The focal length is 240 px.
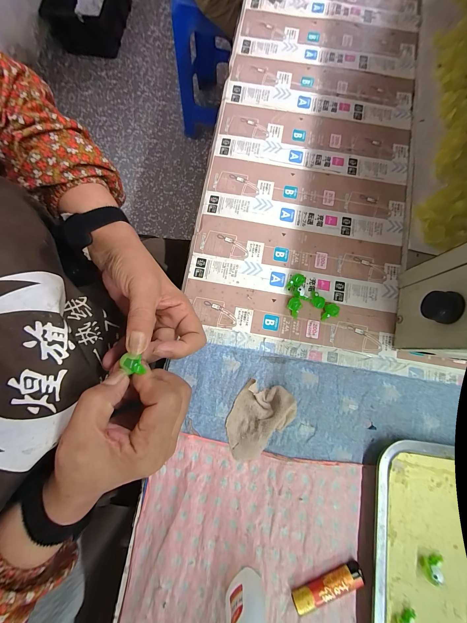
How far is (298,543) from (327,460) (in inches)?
3.71

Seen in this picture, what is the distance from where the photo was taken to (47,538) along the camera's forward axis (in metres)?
0.194

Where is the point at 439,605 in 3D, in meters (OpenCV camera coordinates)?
(0.224, 0.320, 0.259)

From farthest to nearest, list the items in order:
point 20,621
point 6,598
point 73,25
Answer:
point 73,25 > point 20,621 > point 6,598

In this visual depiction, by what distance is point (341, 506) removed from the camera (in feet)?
0.908

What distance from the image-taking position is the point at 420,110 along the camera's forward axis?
360 mm

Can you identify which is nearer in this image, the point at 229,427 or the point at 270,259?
the point at 229,427

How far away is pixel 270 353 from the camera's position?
30.6cm

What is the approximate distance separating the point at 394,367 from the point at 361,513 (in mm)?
177

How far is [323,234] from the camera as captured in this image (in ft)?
1.108

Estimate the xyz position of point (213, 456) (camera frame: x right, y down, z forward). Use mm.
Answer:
(-24, 175, 289)

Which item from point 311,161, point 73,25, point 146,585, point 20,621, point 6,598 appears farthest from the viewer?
point 73,25

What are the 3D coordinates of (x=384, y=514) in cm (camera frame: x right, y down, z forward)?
(16.4, 22.1, 25.9)

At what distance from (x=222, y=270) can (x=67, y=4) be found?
1920 millimetres

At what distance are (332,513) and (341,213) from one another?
1.253 ft

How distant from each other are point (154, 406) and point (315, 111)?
0.470 m

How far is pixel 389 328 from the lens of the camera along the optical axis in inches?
12.39

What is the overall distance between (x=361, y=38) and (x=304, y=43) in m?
0.099

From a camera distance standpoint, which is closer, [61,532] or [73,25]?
[61,532]

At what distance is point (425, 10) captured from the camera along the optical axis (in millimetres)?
394

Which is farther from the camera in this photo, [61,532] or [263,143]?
[263,143]

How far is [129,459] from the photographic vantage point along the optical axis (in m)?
0.176

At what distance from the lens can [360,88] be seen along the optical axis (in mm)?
379
